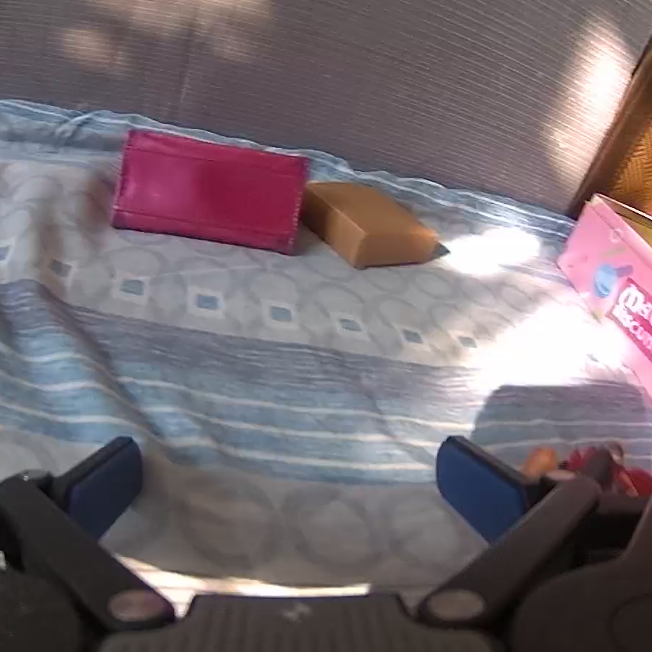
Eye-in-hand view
Q1. To centre the magenta rectangular wallet in the photo, should the camera be panned right or left? Format: JSON
A1. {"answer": "left"}

Q2. To tow the magenta rectangular wallet toward the nearer side edge of the picture, do you pull it right? Format: JSON
A2. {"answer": "no"}

